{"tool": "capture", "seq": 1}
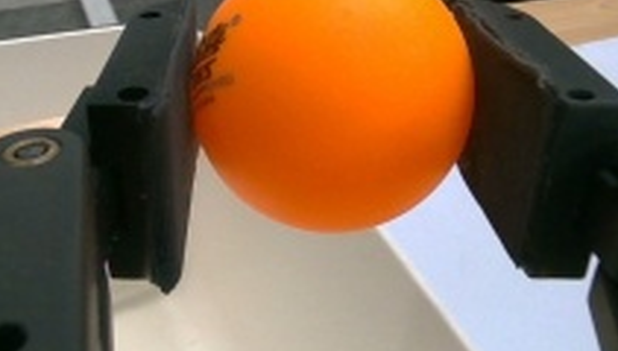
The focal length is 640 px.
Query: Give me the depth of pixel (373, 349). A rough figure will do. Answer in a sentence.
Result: Pixel (373, 349) lies at roughly 199mm from the camera.
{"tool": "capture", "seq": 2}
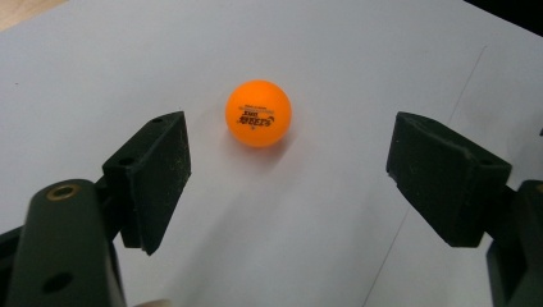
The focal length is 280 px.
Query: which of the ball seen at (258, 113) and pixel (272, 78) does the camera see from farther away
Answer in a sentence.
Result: For the ball seen at (258, 113) versus pixel (272, 78), the deeper object is pixel (272, 78).
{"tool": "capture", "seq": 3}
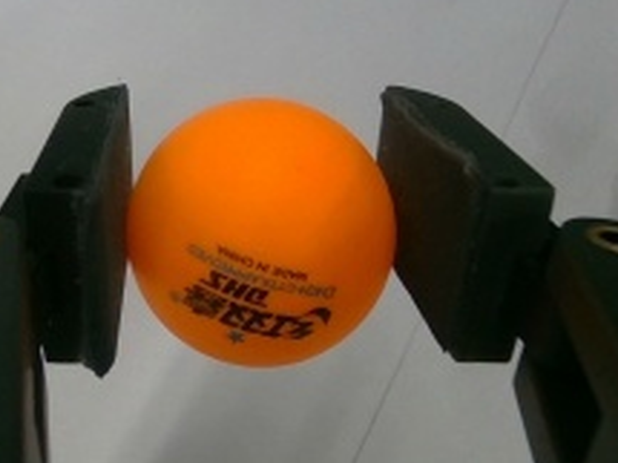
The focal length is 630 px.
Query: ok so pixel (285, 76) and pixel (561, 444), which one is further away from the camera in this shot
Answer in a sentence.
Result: As for pixel (285, 76) and pixel (561, 444), the farther away is pixel (285, 76).
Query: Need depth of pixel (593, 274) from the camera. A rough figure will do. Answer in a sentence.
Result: The estimated depth of pixel (593, 274) from the camera is 77mm.
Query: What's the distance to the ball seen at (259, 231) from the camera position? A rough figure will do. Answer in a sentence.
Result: The depth at the ball seen at (259, 231) is 91mm.
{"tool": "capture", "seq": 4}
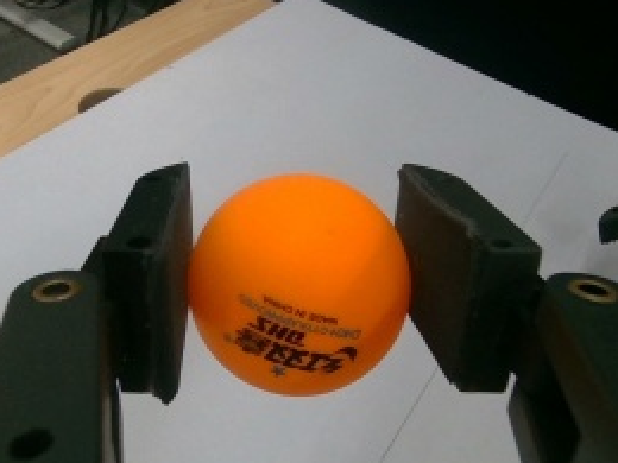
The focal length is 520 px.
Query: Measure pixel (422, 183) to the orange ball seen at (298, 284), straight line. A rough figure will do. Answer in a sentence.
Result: The real-world distance between pixel (422, 183) and the orange ball seen at (298, 284) is approximately 35mm.
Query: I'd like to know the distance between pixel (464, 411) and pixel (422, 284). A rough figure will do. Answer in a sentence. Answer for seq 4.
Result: The distance from pixel (464, 411) to pixel (422, 284) is 191mm.
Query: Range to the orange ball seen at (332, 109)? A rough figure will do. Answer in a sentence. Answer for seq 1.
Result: The camera is separated from the orange ball seen at (332, 109) by 92mm.
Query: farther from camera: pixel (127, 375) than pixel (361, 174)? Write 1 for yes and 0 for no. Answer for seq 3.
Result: 1
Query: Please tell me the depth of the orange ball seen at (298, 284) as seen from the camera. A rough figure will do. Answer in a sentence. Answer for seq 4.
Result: Relative to the camera, the orange ball seen at (298, 284) sits at a depth of 92mm.
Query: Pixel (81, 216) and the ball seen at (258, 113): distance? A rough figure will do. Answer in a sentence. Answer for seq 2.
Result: The ball seen at (258, 113) lies at a distance from pixel (81, 216) of about 103mm.
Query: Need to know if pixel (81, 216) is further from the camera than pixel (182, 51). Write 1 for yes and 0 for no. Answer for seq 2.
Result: 0
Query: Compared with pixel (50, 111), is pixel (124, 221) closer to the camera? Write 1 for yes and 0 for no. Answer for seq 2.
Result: 1
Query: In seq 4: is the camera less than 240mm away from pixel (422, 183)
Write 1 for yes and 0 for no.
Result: 1
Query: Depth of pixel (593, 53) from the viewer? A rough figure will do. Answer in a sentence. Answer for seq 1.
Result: The distance between the lens and pixel (593, 53) is 577mm.
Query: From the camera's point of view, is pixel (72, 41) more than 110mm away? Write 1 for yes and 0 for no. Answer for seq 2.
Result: 1
